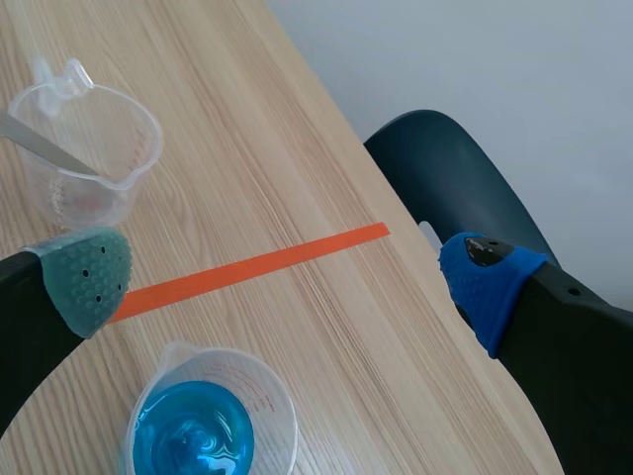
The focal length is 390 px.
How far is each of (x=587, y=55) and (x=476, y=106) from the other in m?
0.273

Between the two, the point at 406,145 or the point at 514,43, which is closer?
the point at 406,145

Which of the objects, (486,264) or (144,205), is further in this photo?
(144,205)

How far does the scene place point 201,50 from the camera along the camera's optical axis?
0.523 meters

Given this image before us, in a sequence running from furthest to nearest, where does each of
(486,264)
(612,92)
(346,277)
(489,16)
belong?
(612,92)
(489,16)
(346,277)
(486,264)

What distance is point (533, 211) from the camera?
1292 millimetres

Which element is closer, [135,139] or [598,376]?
[598,376]

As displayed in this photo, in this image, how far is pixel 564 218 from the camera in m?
1.288

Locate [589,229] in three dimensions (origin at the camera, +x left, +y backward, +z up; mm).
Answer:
(-906, -1295, 22)

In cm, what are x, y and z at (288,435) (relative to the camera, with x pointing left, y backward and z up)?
(2.7, -30.0, -15.7)

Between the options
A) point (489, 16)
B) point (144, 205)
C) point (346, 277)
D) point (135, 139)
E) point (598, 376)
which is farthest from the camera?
point (489, 16)

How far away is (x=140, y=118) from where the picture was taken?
0.308 m

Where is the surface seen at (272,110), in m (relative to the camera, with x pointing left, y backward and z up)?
(0.069, -0.533, 0.173)

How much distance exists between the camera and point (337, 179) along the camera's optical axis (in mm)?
523

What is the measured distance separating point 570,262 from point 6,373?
1664 mm

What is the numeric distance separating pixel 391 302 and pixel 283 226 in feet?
0.504

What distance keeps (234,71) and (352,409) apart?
0.453 meters

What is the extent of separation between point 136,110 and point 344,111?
0.928 meters

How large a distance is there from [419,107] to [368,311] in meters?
0.845

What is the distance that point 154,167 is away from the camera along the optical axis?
0.387 m

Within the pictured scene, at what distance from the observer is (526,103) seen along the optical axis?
1.045 meters

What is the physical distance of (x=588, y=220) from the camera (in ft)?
4.168

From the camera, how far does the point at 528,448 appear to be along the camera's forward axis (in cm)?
44.1
